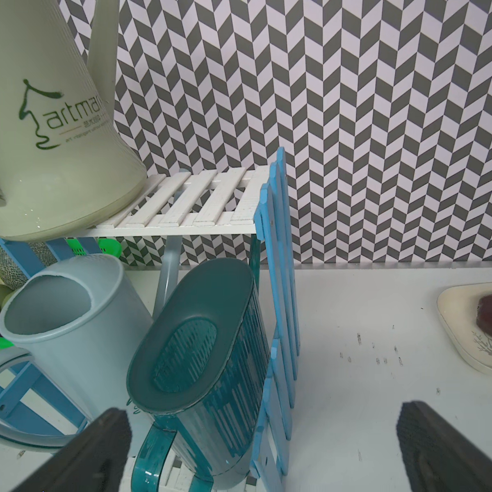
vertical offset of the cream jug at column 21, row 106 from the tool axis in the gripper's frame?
The TCP, moving up or down in the gripper frame to center on the cream jug at column 21, row 106, needs to go 8.8 centimetres up.
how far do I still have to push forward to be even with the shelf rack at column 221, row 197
Around 14.7 centimetres forward.
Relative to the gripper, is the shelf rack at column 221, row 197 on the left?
Yes
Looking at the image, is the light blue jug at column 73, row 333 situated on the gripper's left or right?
Confirmed: left.
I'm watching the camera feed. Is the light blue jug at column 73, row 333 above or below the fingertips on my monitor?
The light blue jug at column 73, row 333 appears above the fingertips in the 2D image.
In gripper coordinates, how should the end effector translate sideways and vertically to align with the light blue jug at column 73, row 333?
Shift 13.1 centimetres to the left and 6.3 centimetres down.
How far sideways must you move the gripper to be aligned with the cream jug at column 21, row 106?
Looks like 12.8 centimetres to the left.
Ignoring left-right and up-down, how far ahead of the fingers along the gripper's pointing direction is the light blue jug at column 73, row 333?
Estimated 10.6 centimetres.
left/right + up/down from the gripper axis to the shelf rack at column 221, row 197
The alignment correction needed for the shelf rack at column 221, row 197 in the tool frame is 1.2 centimetres to the left and 2.8 centimetres up.
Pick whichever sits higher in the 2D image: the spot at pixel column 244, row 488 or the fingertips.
In the 2D image, the fingertips appear higher than the spot at pixel column 244, row 488.
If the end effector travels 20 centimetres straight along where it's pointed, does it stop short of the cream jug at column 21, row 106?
No
